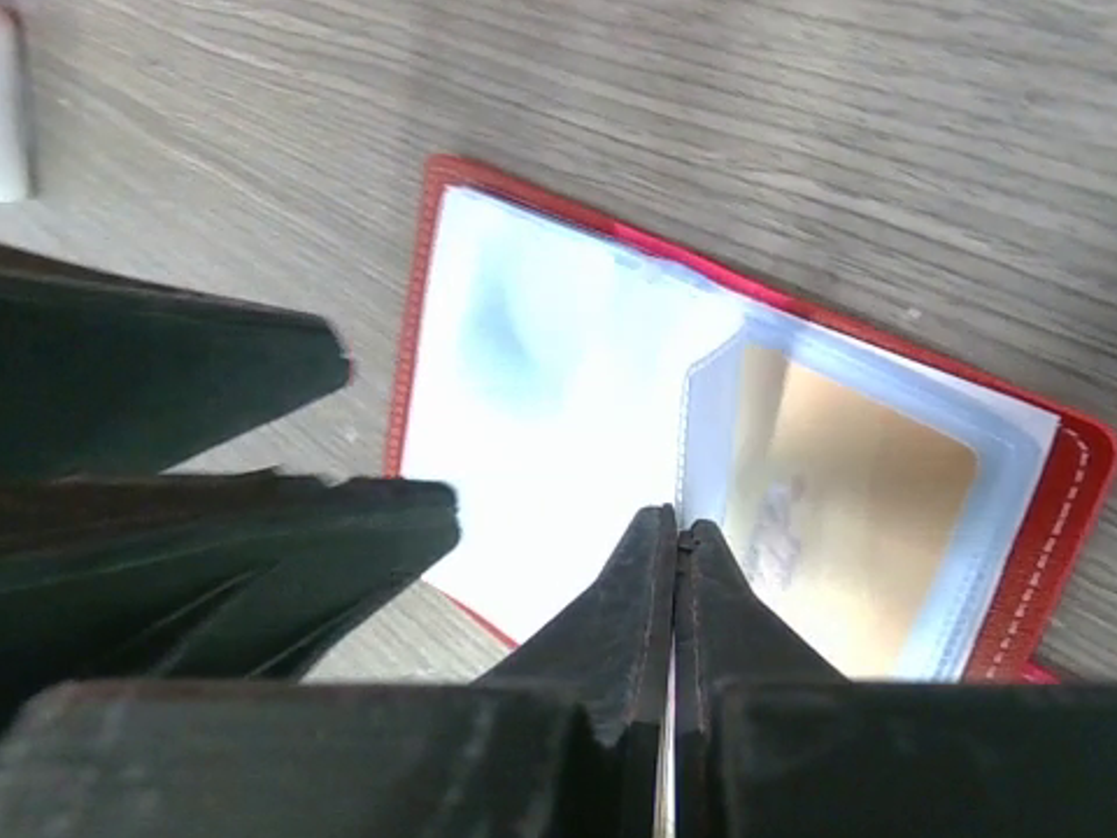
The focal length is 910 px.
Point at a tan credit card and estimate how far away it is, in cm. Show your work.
Location: (845, 492)
Opposite edges: (734, 478), (936, 568)
Size in pixels = √((936 - 734)² + (568 - 478)²) = 221 px
True size ≈ 4.1 cm
Depth = focal length · true size / size in pixels = 910 · 4.1 / 221 = 16.9 cm
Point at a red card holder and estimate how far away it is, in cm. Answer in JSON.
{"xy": [1078, 471], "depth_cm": 13.5}
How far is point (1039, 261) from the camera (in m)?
0.13
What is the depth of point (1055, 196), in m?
0.13
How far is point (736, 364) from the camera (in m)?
0.17
